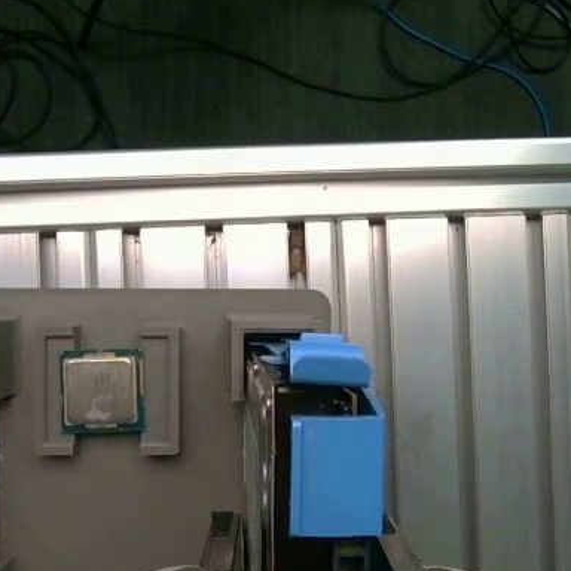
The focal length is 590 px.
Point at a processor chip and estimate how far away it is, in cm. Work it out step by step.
Position in the image: (101, 393)
Edge pixels: (101, 351), (101, 431)
Size in pixels = 431 - 351 = 80 px
Real size ≈ 3.6 cm
Distance = focal length · real size / size in pixels = 590 · 3.6 / 80 = 26.6 cm
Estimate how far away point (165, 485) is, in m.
0.274
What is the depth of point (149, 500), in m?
0.274
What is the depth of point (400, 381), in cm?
28.9
